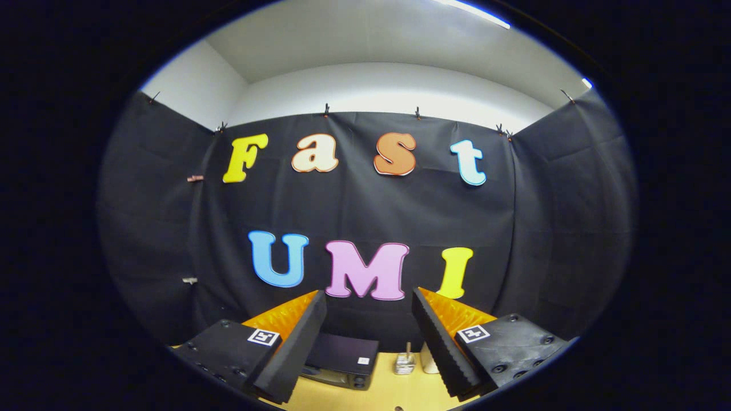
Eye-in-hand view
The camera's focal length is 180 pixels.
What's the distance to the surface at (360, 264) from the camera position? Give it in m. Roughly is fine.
Approx. 0.73 metres
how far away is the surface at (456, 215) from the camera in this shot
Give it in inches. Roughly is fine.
Approx. 29 inches
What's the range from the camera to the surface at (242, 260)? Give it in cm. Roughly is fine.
Approx. 74 centimetres
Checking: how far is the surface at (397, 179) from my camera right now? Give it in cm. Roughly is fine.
Approx. 78 centimetres
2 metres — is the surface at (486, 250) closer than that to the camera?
Yes
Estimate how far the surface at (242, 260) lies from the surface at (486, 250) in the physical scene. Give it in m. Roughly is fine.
Approx. 1.21 metres
